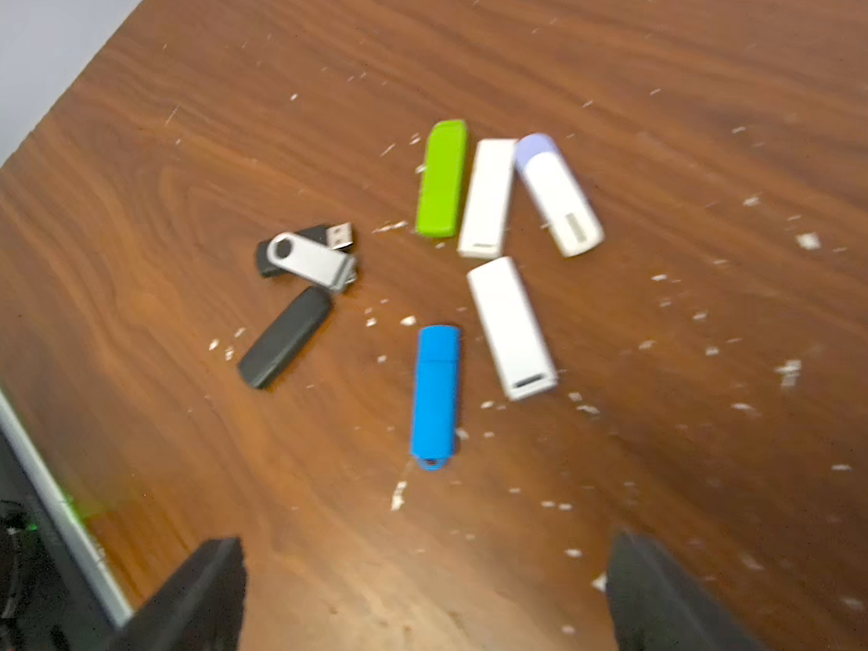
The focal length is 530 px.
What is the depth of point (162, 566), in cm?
24.1
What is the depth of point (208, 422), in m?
0.262
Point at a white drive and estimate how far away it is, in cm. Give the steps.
Location: (524, 363)
Edge pixels: (488, 262), (534, 394)
Apparent size = sqrt((534 - 488)^2 + (394 - 262)^2) = 140 px
Real size: about 5.7 cm
Depth = focal length * real size / apparent size = 530 * 5.7 / 140 = 21.6 cm
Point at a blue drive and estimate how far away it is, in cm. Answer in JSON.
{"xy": [435, 396], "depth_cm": 22.1}
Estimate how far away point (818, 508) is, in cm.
17.5
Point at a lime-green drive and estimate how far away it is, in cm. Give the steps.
Location: (451, 132)
Edge pixels: (435, 237), (449, 120)
Apparent size = sqrt((449 - 435)^2 + (237 - 120)^2) = 118 px
Real size: about 6.0 cm
Depth = focal length * real size / apparent size = 530 * 6.0 / 118 = 26.9 cm
